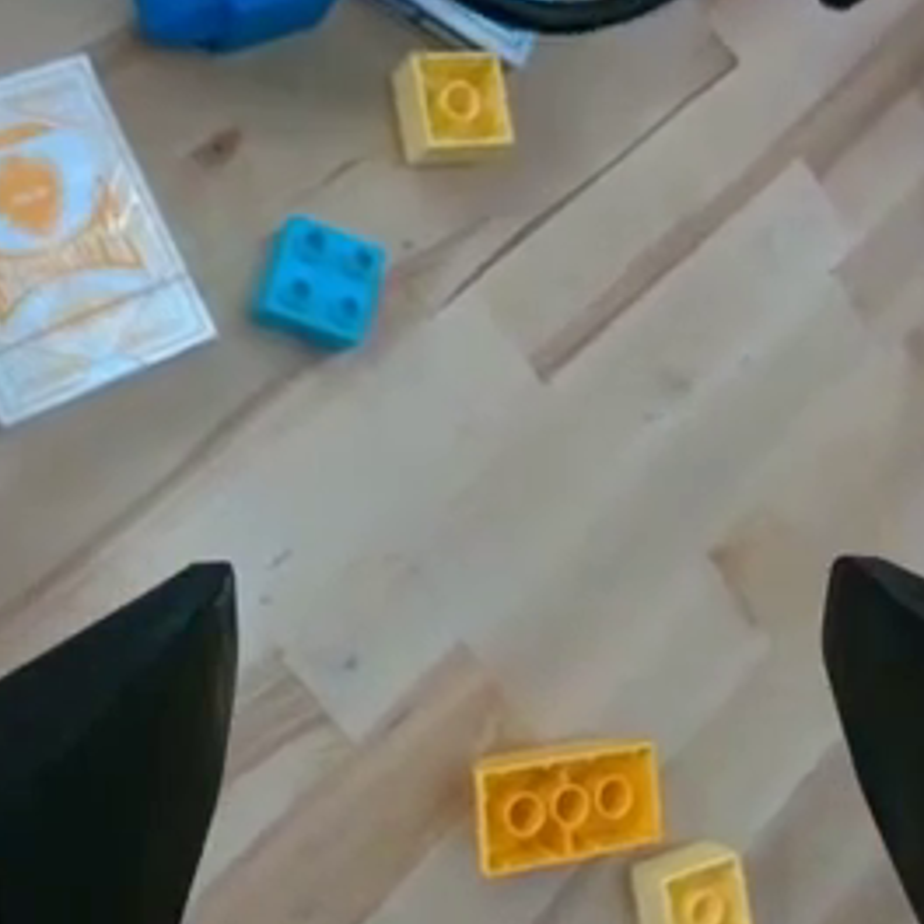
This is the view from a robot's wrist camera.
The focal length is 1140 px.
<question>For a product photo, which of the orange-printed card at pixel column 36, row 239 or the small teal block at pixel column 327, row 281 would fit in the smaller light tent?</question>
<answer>the small teal block</answer>
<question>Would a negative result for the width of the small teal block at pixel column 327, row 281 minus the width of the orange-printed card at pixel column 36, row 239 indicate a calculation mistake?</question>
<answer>no</answer>
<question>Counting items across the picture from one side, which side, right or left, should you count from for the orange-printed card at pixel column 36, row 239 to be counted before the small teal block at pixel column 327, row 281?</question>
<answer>left</answer>
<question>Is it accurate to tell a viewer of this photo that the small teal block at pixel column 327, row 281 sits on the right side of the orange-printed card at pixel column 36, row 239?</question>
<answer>yes</answer>
